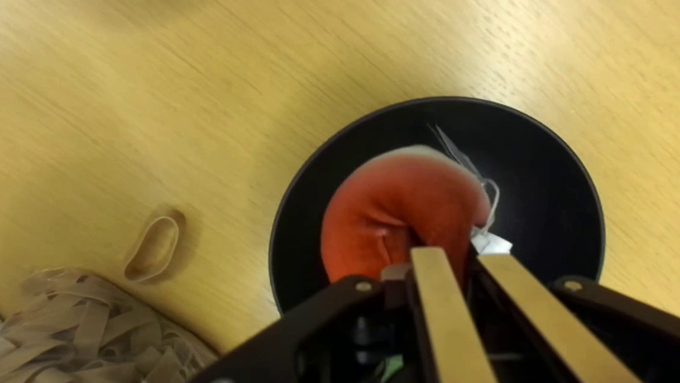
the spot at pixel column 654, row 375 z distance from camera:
3.9in.
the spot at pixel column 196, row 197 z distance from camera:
11.2in.
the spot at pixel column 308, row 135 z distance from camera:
10.6in.
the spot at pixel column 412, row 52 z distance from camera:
9.8in.
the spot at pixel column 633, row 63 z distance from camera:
9.7in.
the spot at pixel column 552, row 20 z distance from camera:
9.4in.
